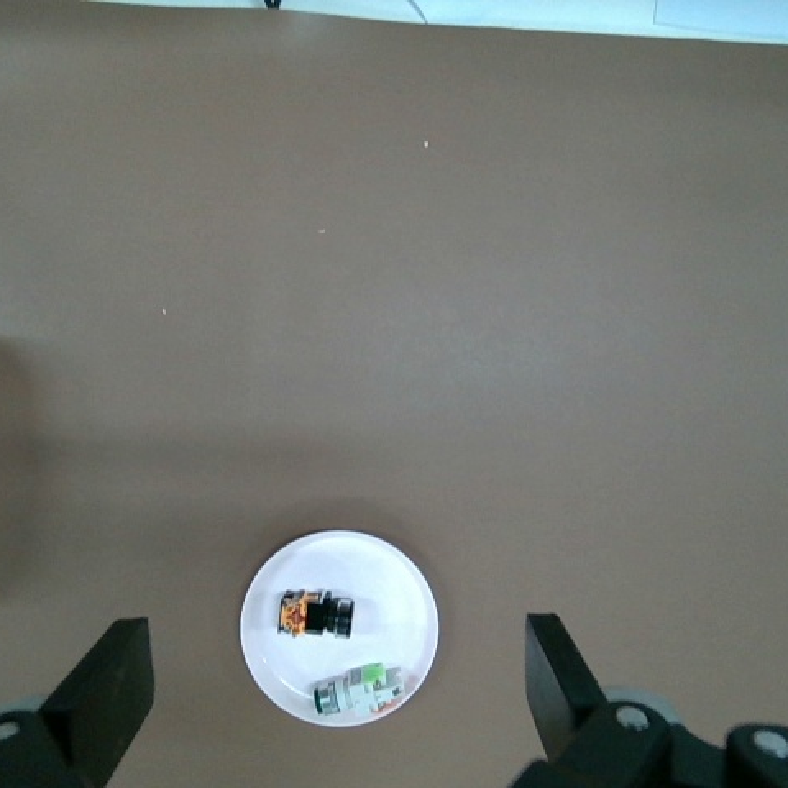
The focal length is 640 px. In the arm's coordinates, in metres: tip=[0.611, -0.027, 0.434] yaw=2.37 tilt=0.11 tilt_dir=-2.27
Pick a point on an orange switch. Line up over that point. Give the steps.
Orange switch: pixel (314, 616)
Going straight down, the gripper lands at: (368, 458)
Offset right in the picture ≈ -0.051 m
Offset up in the picture ≈ -0.140 m
Picture right, in the arm's axes = (cos(yaw), sin(yaw)) = (cos(2.37), sin(2.37)) = (-0.717, 0.697)
Picture up, in the arm's axes = (-sin(yaw), cos(yaw)) = (-0.697, -0.717)
Move = offset right × picture right + offset up × picture up = -0.051 × (-0.717, 0.697) + (-0.140) × (-0.697, -0.717) = (0.134, 0.065) m
Goal = tip + move = (0.611, -0.027) + (0.134, 0.065) = (0.745, 0.038) m
Length of the move = √(0.134² + 0.065²) = 0.149 m
Lined up before the move (within 0.02 m)? 0.149 ≥ 0.02, so no
